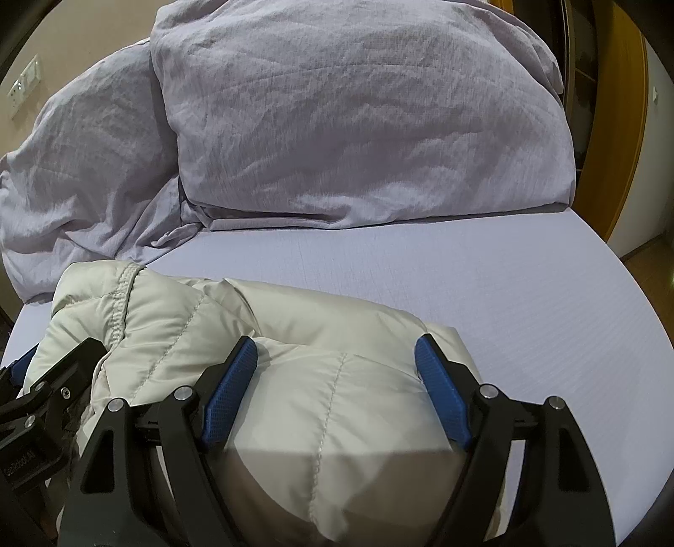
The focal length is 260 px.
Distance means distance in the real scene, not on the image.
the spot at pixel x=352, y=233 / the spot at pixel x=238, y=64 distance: 20.9 centimetres.
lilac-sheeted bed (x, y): x=464, y=274
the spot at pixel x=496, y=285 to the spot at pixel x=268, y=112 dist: 25.3 centimetres.
